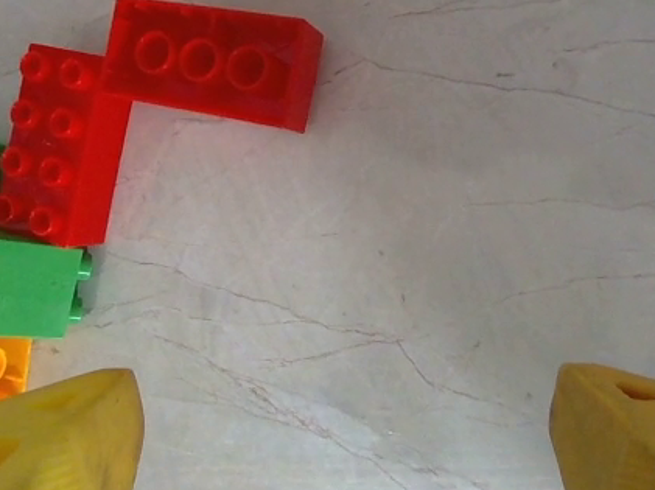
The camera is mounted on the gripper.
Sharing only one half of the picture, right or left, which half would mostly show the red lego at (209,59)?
Left
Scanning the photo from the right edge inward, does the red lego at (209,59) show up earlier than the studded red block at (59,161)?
Yes
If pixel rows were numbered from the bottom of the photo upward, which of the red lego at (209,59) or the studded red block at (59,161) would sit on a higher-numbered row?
The red lego
